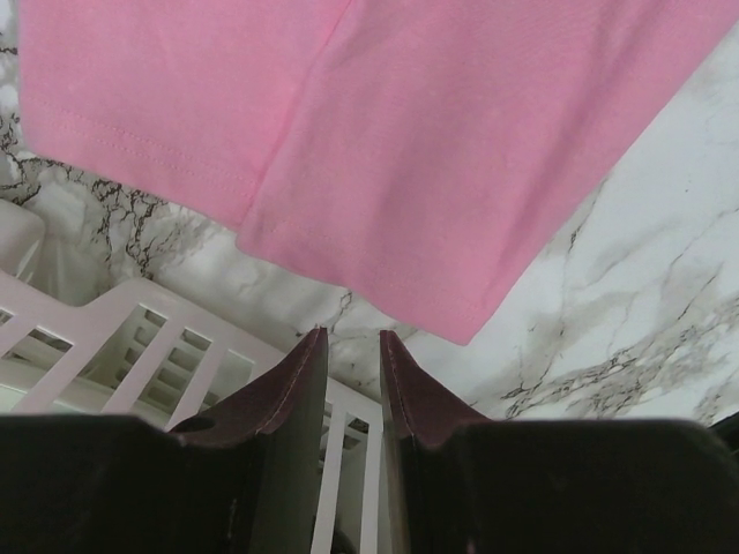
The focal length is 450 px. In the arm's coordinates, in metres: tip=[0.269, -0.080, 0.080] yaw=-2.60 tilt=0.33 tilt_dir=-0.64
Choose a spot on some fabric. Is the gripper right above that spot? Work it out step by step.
Fabric: at (390, 149)
Spot straight below the gripper: (378, 243)
Error right in the image ≈ 0.005 m
Error up in the image ≈ 0.044 m
Image right, in the arm's axes = (cos(yaw), sin(yaw)) = (cos(-2.60), sin(-2.60)) = (-0.857, -0.516)
Image up, in the arm's axes = (-sin(yaw), cos(yaw)) = (0.516, -0.857)
Move = error right × image right + error up × image up = 0.005 × (-0.857, -0.516) + 0.044 × (0.516, -0.857) = (0.018, -0.040) m
Goal = tip + move = (0.269, -0.080) + (0.018, -0.040) = (0.287, -0.120) m
Distance to move = √(0.018² + (-0.040)²) = 0.044 m
Lined up (within 0.02 m)? 0.044 ≥ 0.02, so no
